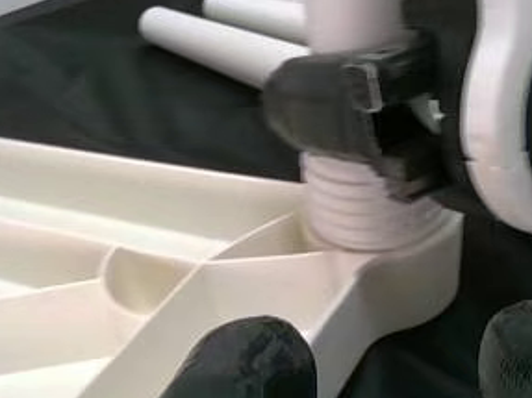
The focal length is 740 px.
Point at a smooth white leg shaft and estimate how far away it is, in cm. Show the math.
Pixel: (234, 52)
Edge pixels: (214, 69), (226, 26)
Apparent size = √((226 - 214)² + (69 - 26)²) = 45 px
Real size ≈ 2.4 cm
Distance from the camera = focal length · real size / apparent size = 740 · 2.4 / 45 = 39.5 cm
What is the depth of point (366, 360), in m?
0.238
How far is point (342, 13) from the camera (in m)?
0.194
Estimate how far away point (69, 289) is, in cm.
22.5
